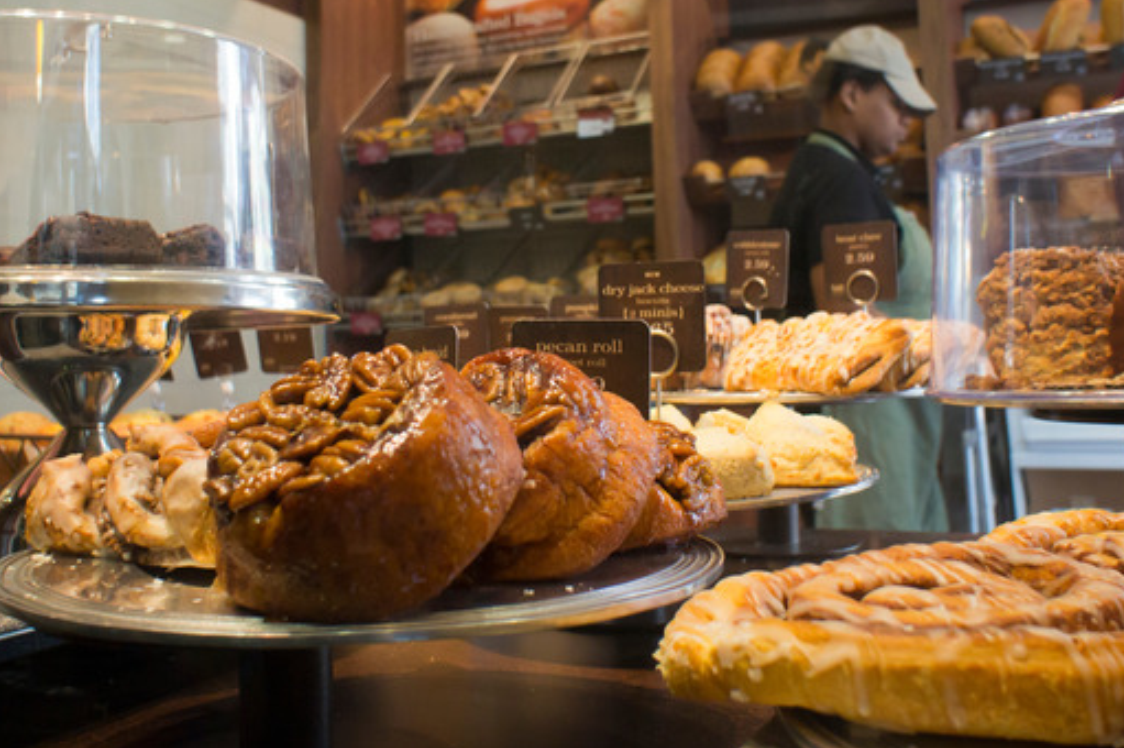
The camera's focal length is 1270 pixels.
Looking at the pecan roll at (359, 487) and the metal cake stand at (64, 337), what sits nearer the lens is the pecan roll.
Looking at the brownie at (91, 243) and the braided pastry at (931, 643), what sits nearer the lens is the braided pastry.
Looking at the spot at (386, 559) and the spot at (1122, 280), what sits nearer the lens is the spot at (386, 559).
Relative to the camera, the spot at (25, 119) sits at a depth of 80 cm.
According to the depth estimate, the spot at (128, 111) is 82 cm from the camera.
